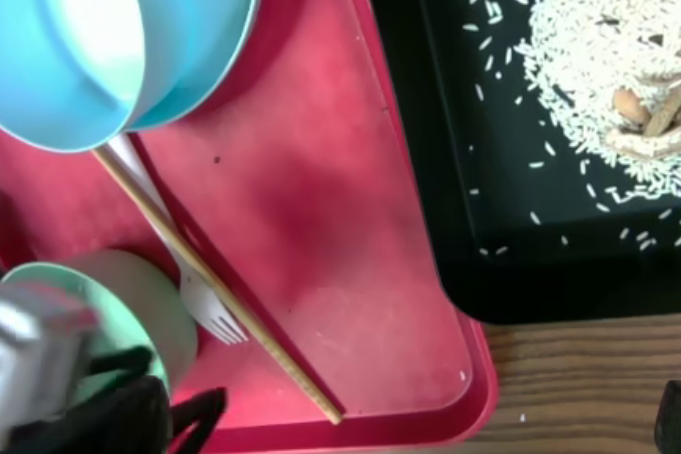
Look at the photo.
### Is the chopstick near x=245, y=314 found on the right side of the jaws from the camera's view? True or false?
false

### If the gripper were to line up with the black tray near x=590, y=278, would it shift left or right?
That's right.

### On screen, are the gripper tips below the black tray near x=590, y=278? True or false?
True.

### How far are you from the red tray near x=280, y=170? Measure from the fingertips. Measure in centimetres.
Estimated at 19.3 cm.

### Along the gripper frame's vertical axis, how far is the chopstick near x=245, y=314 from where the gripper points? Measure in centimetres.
The up/down offset of the chopstick near x=245, y=314 from the tool axis, in the gripper's own frame, is 10.6 cm down.

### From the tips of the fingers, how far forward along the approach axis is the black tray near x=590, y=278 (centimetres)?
Approx. 13.0 cm.

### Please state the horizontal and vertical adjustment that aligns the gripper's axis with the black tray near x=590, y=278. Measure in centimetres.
Move the gripper 8.1 cm right and 5.2 cm down.

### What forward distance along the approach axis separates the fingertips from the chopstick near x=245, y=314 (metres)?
0.176 m ahead.

